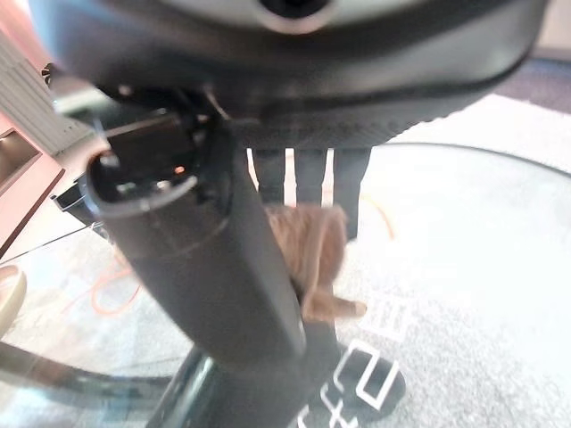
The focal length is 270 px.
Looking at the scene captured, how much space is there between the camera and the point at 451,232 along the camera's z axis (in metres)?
0.540

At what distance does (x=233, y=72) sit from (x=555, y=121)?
34.52 inches

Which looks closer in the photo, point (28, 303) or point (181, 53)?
point (181, 53)

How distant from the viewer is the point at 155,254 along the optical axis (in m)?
0.070

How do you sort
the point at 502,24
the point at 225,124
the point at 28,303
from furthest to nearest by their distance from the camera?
the point at 28,303 → the point at 225,124 → the point at 502,24

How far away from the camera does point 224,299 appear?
0.085 meters

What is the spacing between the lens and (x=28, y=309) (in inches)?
12.75

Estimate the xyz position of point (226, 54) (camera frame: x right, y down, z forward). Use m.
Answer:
(-0.011, -0.030, 0.048)

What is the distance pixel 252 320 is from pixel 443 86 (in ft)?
0.280

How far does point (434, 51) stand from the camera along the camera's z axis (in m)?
0.049

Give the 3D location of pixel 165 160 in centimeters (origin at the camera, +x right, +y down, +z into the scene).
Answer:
(-2.9, -1.5, 6.4)

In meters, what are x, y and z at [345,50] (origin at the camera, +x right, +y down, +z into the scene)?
(0.011, -0.031, 0.048)

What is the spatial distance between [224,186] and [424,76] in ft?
0.163

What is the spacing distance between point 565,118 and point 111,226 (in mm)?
912

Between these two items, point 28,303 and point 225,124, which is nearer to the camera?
point 225,124

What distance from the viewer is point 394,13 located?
0.147ft

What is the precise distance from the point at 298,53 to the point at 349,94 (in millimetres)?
13

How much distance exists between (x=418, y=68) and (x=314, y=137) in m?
0.027

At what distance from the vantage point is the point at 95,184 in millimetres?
64

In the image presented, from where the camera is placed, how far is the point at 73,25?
44 mm

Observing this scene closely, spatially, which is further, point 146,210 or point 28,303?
point 28,303

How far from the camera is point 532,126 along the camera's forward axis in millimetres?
641

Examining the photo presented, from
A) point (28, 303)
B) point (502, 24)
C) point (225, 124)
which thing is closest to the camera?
point (502, 24)
